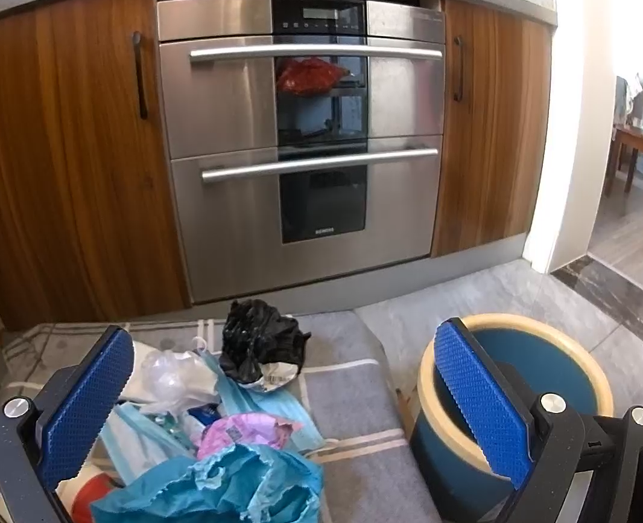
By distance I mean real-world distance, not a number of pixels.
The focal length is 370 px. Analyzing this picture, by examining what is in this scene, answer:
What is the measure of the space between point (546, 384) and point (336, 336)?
0.324 m

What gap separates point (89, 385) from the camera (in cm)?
7.8

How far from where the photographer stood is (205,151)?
2.024 ft

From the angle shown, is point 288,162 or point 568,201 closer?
point 288,162

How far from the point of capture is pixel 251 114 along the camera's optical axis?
0.616 m

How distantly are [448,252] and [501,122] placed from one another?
0.377m

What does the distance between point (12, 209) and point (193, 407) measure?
52.8 centimetres

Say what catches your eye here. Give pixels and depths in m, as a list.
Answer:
- balled black bag (260,346): 0.396 m
- crumpled blue paper (218,519): 0.230 m
- blue bin (558,365): 0.434 m
- pink wrapper (245,431): 0.293 m
- steel oven (303,137): 0.672 m

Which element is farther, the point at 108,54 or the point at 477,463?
the point at 108,54

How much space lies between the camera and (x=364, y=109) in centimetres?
68.9

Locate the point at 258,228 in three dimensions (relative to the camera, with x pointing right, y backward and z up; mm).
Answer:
(-125, -731, 65)

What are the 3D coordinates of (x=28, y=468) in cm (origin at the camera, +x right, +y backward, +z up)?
(-5.2, -4.5, -4.1)

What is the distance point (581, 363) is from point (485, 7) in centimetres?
77.8

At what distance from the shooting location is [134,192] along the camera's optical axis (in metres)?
0.601

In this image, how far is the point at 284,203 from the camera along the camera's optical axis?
724 millimetres

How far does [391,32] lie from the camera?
628mm

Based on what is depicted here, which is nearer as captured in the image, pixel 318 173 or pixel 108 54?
pixel 108 54

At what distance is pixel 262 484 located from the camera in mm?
241
